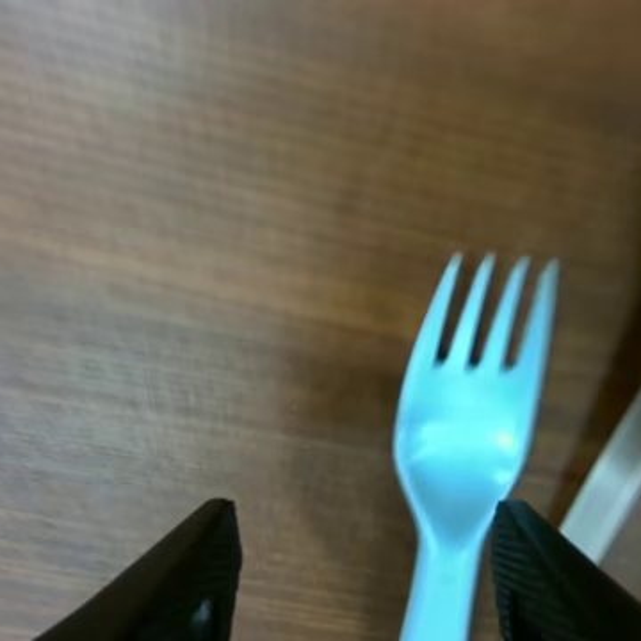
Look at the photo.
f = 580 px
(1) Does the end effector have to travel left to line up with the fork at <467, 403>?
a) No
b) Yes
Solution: a
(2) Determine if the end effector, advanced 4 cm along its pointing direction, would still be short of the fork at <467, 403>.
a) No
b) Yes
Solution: a
